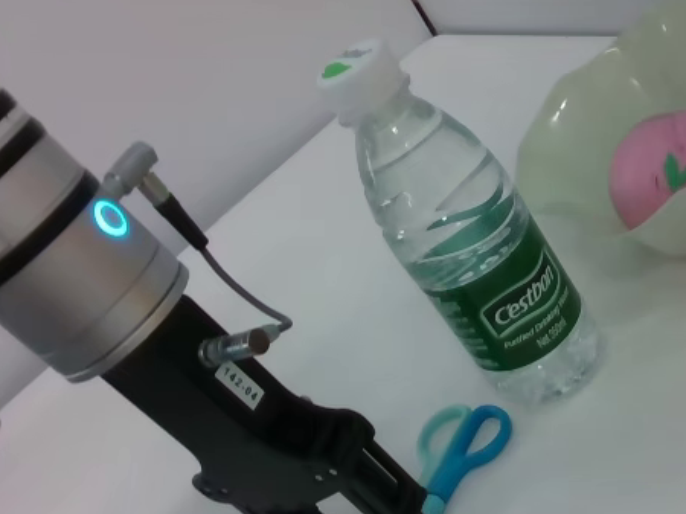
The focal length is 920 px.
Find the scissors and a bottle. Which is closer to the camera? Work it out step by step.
Scissors: pixel (432, 502), depth ≈ 41.3 cm
Bottle: pixel (471, 267), depth ≈ 37.1 cm
Depths: 37.1 < 41.3
Answer: bottle
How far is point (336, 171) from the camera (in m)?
0.782
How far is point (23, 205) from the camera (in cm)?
26.7
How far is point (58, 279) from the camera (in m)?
0.276
